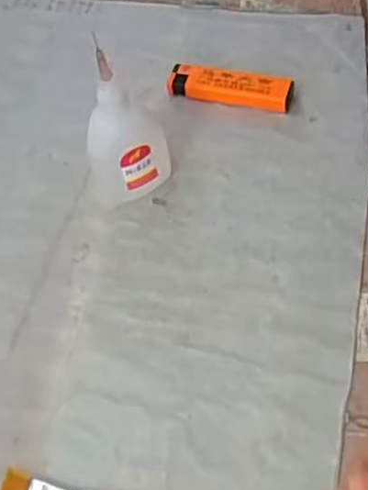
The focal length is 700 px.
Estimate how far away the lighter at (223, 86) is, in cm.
45.8
